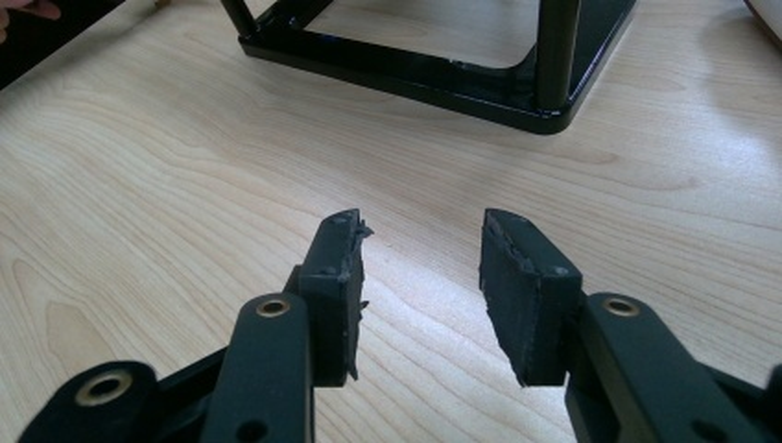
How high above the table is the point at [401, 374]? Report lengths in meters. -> The point at [401, 374] is 0.000 m above the table.
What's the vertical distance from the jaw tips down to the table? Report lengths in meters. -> To bring its tips level with the table, the hand must descend 0.071 m.
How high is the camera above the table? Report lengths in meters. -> The camera is 0.167 m above the table.
